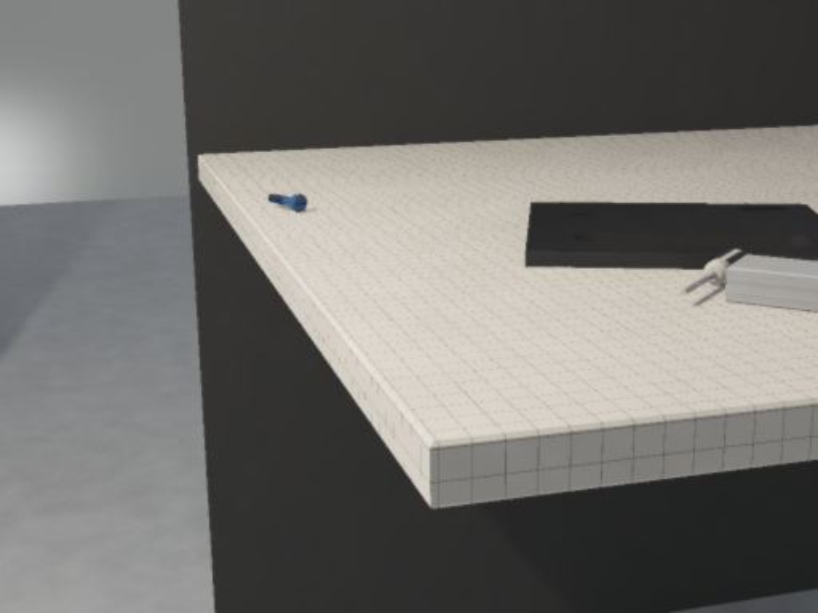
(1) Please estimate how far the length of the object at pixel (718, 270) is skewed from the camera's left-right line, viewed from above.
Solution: 57 deg.
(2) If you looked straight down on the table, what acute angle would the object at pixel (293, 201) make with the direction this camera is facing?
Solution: 43 deg.
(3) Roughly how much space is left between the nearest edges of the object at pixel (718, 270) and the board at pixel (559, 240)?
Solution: 0.005m.
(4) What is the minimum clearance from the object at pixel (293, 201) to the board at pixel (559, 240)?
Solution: 0.184m.
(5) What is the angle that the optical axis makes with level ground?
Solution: 15 deg.
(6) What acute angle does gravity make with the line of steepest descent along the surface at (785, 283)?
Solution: 2 deg.
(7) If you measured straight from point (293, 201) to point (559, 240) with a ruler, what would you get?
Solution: 0.260m.
